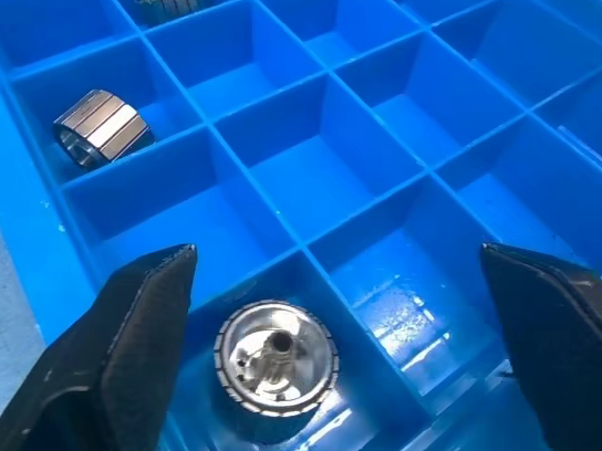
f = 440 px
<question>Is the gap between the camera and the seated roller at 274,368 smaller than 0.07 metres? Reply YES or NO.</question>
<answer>NO</answer>
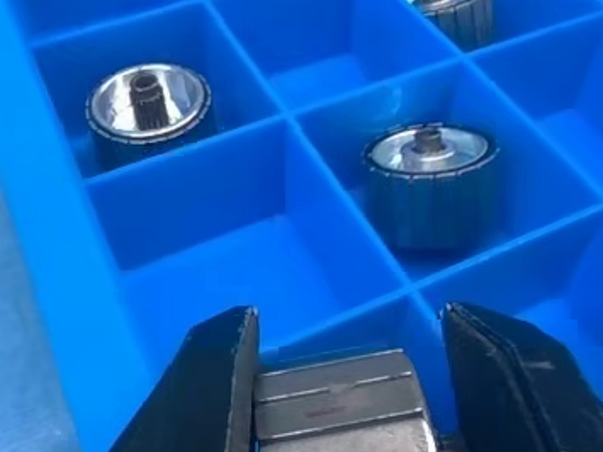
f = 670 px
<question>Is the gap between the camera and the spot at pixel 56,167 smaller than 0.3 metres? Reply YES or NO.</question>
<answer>YES</answer>
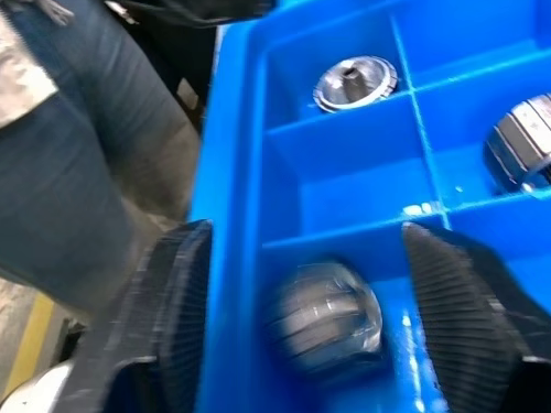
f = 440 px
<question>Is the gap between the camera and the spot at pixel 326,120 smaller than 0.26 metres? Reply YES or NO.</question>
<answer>YES</answer>
